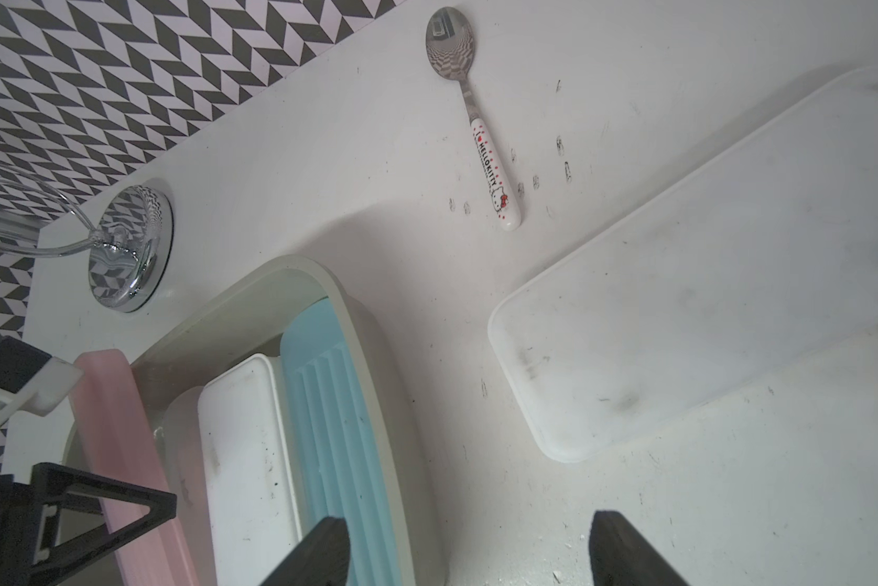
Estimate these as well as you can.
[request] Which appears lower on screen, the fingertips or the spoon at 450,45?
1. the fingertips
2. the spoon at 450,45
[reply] 1
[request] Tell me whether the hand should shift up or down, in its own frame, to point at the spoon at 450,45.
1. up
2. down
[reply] 1
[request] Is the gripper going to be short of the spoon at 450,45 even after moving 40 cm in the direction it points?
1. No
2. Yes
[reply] 1
